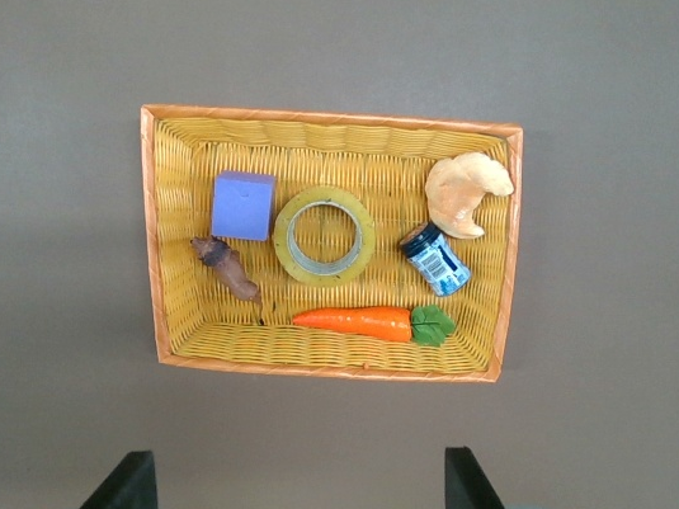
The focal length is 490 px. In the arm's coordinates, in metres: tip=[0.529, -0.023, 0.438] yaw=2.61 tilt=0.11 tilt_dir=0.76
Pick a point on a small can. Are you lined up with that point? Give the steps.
Small can: pixel (425, 246)
Going straight down, the gripper lands at: (332, 247)
Error right in the image ≈ 0.103 m
Error up in the image ≈ 0.007 m
Image right, in the arm's axes = (cos(yaw), sin(yaw)) = (cos(2.61), sin(2.61)) = (-0.862, 0.507)
Image up, in the arm's axes = (-sin(yaw), cos(yaw)) = (-0.507, -0.862)
Move = error right * image right + error up * image up = 0.103 * (-0.862, 0.507) + 0.007 * (-0.507, -0.862) = (-0.092, 0.046) m
Goal = tip + move = (0.529, -0.023) + (-0.092, 0.046) = (0.437, 0.023) m
Length of the move = sqrt((-0.092)^2 + 0.046^2) = 0.103 m
Lined up (within 0.02 m)? 0.103 >= 0.02, so no
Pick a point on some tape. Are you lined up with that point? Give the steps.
Tape: pixel (307, 269)
Going straight down, the gripper lands at: (332, 247)
Error right in the image ≈ -0.028 m
Error up in the image ≈ -0.019 m
Image right, in the arm's axes = (cos(yaw), sin(yaw)) = (cos(2.61), sin(2.61)) = (-0.862, 0.507)
Image up, in the arm's axes = (-sin(yaw), cos(yaw)) = (-0.507, -0.862)
Move = error right * image right + error up * image up = -0.028 * (-0.862, 0.507) + (-0.019) * (-0.507, -0.862) = (0.034, 0.002) m
Goal = tip + move = (0.529, -0.023) + (0.034, 0.002) = (0.563, -0.021) m
Length of the move = sqrt(0.034^2 + 0.002^2) = 0.034 m
Lined up (within 0.02 m)? 0.034 >= 0.02, so no
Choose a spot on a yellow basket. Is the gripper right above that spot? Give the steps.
Yellow basket: pixel (377, 158)
Going straight down, the gripper lands at: (332, 247)
Error right in the image ≈ 0.052 m
Error up in the image ≈ 0.103 m
Image right, in the arm's axes = (cos(yaw), sin(yaw)) = (cos(2.61), sin(2.61)) = (-0.862, 0.507)
Image up, in the arm's axes = (-sin(yaw), cos(yaw)) = (-0.507, -0.862)
Move = error right * image right + error up * image up = 0.052 * (-0.862, 0.507) + 0.103 * (-0.507, -0.862) = (-0.097, -0.062) m
Goal = tip + move = (0.529, -0.023) + (-0.097, -0.062) = (0.432, -0.085) m
Length of the move = sqrt((-0.097)^2 + (-0.062)^2) = 0.115 m
Lined up (within 0.02 m)? 0.115 >= 0.02, so no
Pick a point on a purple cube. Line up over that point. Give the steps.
Purple cube: pixel (243, 193)
Going straight down, the gripper lands at: (332, 247)
Error right in the image ≈ -0.091 m
Error up in the image ≈ 0.067 m
Image right, in the arm's axes = (cos(yaw), sin(yaw)) = (cos(2.61), sin(2.61)) = (-0.862, 0.507)
Image up, in the arm's axes = (-sin(yaw), cos(yaw)) = (-0.507, -0.862)
Move = error right * image right + error up * image up = -0.091 * (-0.862, 0.507) + 0.067 * (-0.507, -0.862) = (0.044, -0.104) m
Goal = tip + move = (0.529, -0.023) + (0.044, -0.104) = (0.573, -0.127) m
Length of the move = sqrt(0.044^2 + (-0.104)^2) = 0.113 m
Lined up before the move (within 0.02 m)? 0.113 >= 0.02, so no
